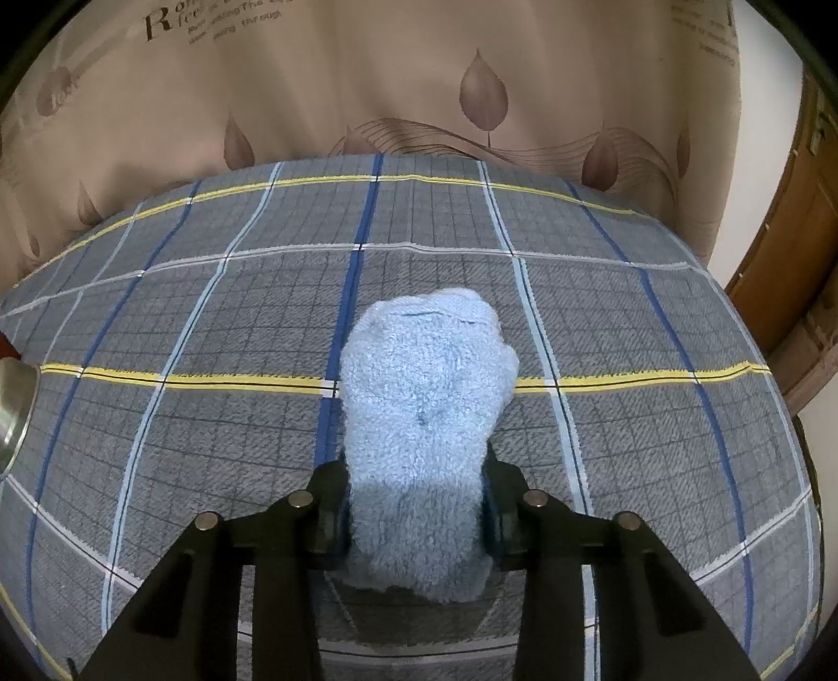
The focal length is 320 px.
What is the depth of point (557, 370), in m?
0.148
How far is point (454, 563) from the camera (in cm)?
7.6
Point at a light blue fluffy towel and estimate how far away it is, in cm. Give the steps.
Location: (425, 398)
Endpoints: (345, 431), (486, 450)
Span in the image = √((486 − 345)² + (450 − 431)²) = 142 px
True span ≈ 4.4 cm
Depth = focal length × true span / span in the image = 320 × 4.4 / 142 = 9.9 cm
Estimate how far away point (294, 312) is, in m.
0.168
